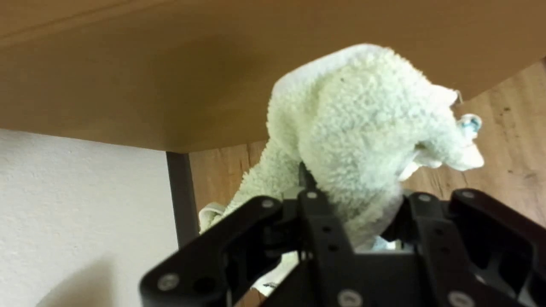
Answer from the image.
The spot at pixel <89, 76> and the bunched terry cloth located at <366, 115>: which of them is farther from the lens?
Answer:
spot at pixel <89, 76>
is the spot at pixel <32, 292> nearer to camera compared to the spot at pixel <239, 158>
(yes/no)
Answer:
yes
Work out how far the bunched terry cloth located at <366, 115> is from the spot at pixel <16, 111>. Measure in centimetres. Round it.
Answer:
34
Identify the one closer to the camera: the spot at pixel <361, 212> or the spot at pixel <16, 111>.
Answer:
spot at pixel <361, 212>
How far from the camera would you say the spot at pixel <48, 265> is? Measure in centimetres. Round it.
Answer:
44
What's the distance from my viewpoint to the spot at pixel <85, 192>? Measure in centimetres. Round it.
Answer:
50
